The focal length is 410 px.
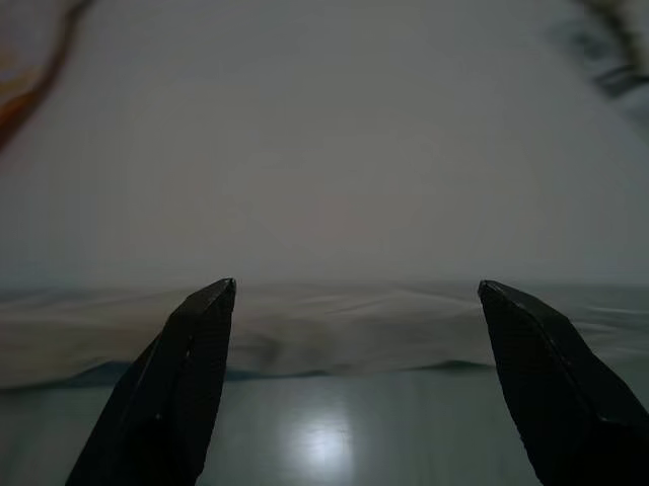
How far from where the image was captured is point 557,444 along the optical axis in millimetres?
74

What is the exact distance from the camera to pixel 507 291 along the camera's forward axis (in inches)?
3.98

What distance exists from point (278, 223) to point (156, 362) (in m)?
0.270

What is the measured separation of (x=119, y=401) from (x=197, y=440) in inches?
0.71

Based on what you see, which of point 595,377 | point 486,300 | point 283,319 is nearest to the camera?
point 595,377

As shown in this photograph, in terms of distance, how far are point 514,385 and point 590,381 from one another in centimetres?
2.2

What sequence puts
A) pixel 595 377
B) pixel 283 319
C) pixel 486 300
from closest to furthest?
pixel 595 377
pixel 486 300
pixel 283 319

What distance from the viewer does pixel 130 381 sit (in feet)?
0.235

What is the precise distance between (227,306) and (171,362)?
0.034 m

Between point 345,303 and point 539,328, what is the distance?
25.1cm

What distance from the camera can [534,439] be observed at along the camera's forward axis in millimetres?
82

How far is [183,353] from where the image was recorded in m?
0.076

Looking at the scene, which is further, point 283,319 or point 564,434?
point 283,319

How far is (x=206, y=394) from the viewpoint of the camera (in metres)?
0.084

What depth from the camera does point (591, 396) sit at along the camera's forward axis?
2.67 inches

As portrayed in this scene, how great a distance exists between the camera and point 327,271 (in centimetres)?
33.2

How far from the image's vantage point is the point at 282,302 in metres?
0.321

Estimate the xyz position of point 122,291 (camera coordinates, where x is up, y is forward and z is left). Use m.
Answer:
(-0.039, 0.311, 0.152)

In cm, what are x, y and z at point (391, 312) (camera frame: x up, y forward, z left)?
(-6.0, 33.7, -5.7)

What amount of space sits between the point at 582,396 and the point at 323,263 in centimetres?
26.9

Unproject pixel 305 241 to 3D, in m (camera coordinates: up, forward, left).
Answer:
(-0.002, 0.339, 0.014)

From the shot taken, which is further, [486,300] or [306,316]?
[306,316]
